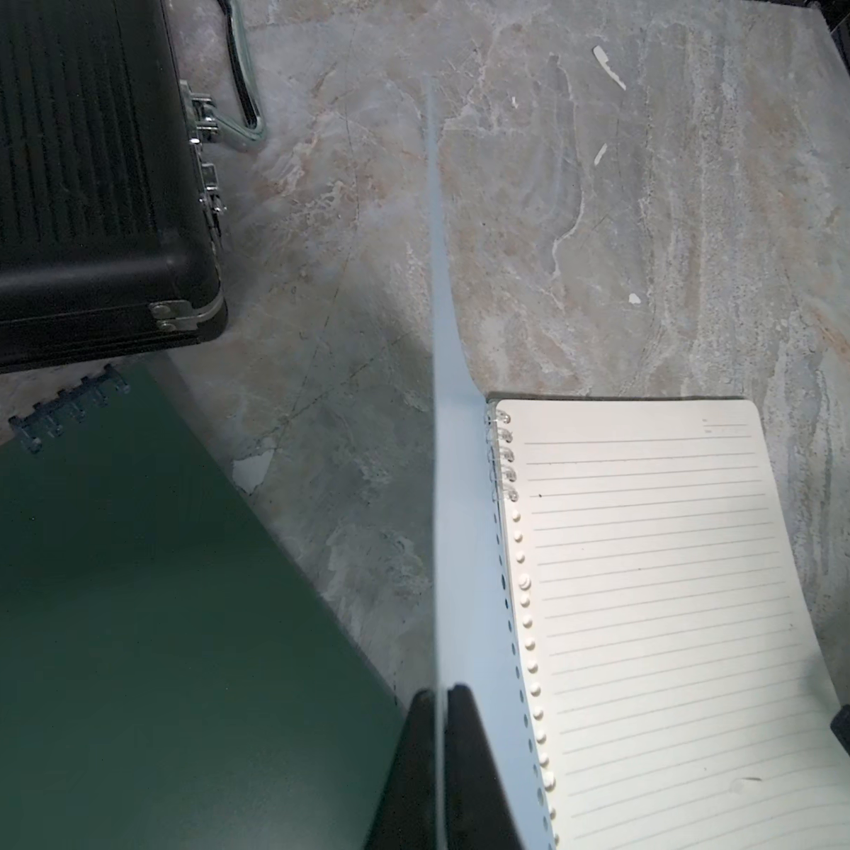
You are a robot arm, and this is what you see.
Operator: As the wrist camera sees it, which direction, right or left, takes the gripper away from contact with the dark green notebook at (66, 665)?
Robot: right
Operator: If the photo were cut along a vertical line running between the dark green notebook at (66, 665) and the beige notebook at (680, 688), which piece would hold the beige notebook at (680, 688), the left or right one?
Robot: right
